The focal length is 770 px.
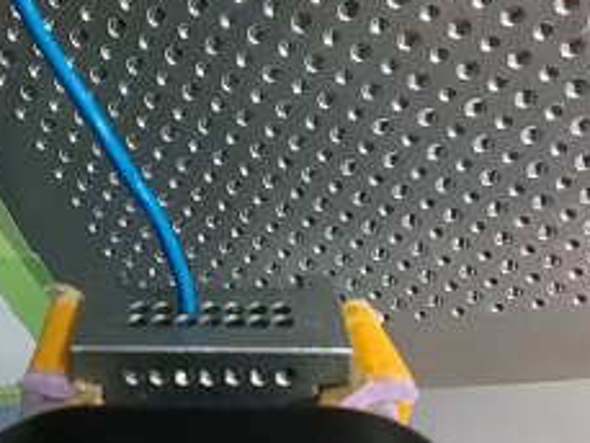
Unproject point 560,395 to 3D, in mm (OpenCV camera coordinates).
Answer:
(207, 137, 646)

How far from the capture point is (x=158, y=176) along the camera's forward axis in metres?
0.389

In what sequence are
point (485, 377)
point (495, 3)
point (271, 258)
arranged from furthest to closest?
point (485, 377) → point (271, 258) → point (495, 3)

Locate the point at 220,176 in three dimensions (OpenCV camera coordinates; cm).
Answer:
(-3.7, -2.2, 38.2)

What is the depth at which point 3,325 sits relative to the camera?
49.2 cm

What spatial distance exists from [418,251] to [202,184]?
118mm

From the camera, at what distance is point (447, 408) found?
67.4 centimetres

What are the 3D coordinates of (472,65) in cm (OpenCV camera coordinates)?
(7.3, -6.5, 33.3)

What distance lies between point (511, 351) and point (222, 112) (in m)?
0.219

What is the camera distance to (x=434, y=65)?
1.080 ft

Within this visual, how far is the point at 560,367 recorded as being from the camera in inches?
17.99

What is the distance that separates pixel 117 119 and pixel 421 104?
0.141 m

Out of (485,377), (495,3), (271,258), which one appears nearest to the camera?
(495,3)

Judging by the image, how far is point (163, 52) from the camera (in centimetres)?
33.6

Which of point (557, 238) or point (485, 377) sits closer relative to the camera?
point (557, 238)

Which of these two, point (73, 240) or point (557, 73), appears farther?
point (73, 240)

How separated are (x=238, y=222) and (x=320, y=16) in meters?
0.129

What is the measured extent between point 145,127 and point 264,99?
0.201 feet

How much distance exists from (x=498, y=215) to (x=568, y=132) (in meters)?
0.055

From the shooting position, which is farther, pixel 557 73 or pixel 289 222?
pixel 289 222

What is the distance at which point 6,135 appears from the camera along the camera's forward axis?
0.381m

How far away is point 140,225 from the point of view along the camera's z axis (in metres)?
0.418

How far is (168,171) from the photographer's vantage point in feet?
1.264
